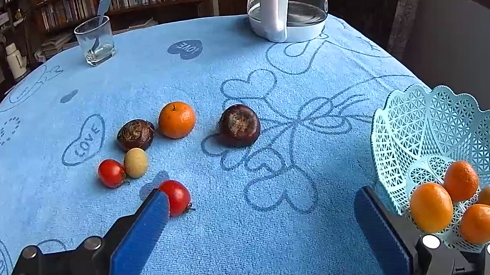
Standing equally far from each, which of the kettle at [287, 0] or the small brownish fruit at [239, 128] would call for the shorter focal length to fill the shot?
A) the small brownish fruit
B) the kettle
B) the kettle
If the small brownish fruit at [239, 128] and the kettle were each packed in a box cut exactly to size, which box would the small brownish fruit at [239, 128] go into, the bigger box or the smaller box?
A) the smaller box
B) the bigger box
A) the smaller box
Going sideways from the left border of the picture to the small pale fruit at [135, 163], would the path cross the small brownish fruit at [239, 128]'s horizontal position?
A) no
B) yes
A) no
Which direction would be a mistaken instruction for sliding from the kettle over to the small pale fruit at [135, 163] in this image, left or right?
A) left
B) right
B) right
Suppose the picture is spun 180°: on which side of the kettle does the cherry tomato at [176, 191] land, left or right?
A) left
B) right
B) right
